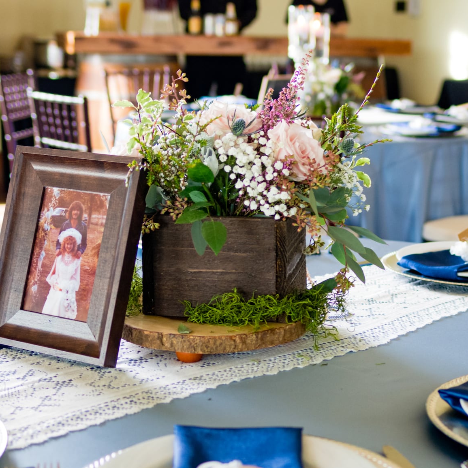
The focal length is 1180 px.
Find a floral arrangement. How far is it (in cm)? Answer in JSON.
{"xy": [254, 168], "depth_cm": 150.0}
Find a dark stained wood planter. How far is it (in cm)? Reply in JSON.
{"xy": [223, 272], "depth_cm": 156.8}
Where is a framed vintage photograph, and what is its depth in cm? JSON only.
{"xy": [66, 255], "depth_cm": 153.2}
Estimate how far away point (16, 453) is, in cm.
129.9
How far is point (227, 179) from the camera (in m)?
1.558
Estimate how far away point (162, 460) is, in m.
1.234
